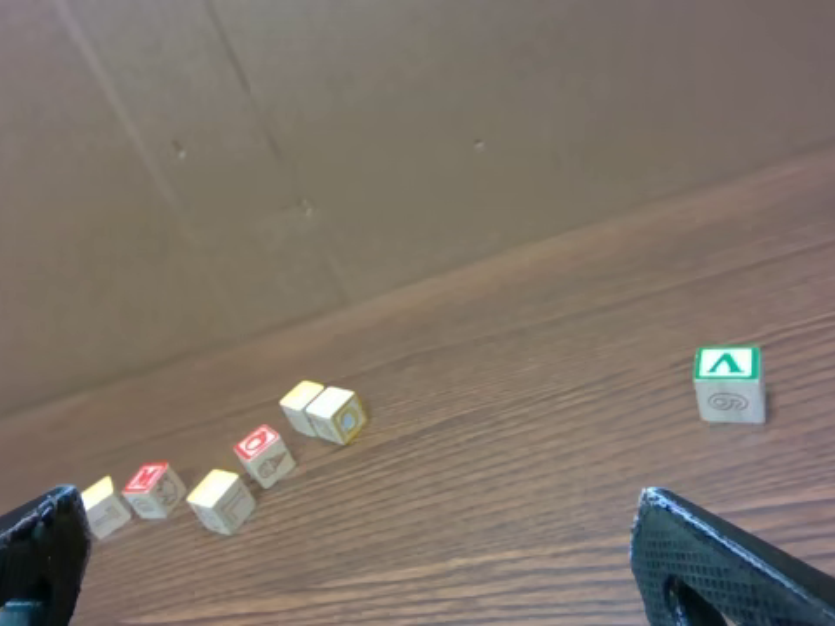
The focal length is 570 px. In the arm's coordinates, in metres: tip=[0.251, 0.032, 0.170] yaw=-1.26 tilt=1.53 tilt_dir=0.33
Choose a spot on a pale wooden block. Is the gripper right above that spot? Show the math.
Pale wooden block: pixel (728, 364)
Spot straight below the gripper: below the image
Error right in the image ≈ 0.146 m
Error up in the image ≈ 0.187 m
Image right, in the arm's axes = (cos(yaw), sin(yaw)) = (cos(-1.26), sin(-1.26)) = (0.306, -0.952)
Image up, in the arm's axes = (-sin(yaw), cos(yaw)) = (0.952, 0.306)
Move = error right * image right + error up * image up = 0.146 * (0.306, -0.952) + 0.187 * (0.952, 0.306) = (0.223, -0.082) m
Goal = tip + move = (0.251, 0.032) + (0.223, -0.082) = (0.474, -0.050) m
Distance to move = sqrt(0.223^2 + (-0.082)^2) = 0.238 m
Lined up (within 0.02 m)? 0.238 >= 0.02, so no
